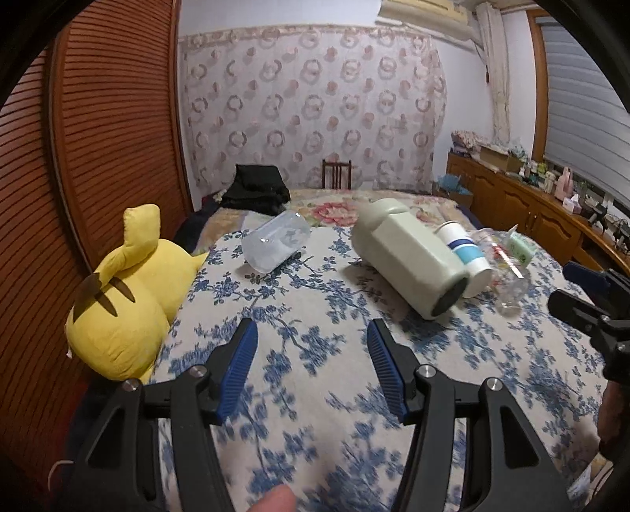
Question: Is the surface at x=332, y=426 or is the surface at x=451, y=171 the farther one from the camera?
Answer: the surface at x=451, y=171

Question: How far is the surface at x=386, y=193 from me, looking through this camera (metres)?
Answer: 1.388 m

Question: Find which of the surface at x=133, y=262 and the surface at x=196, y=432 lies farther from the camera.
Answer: the surface at x=133, y=262

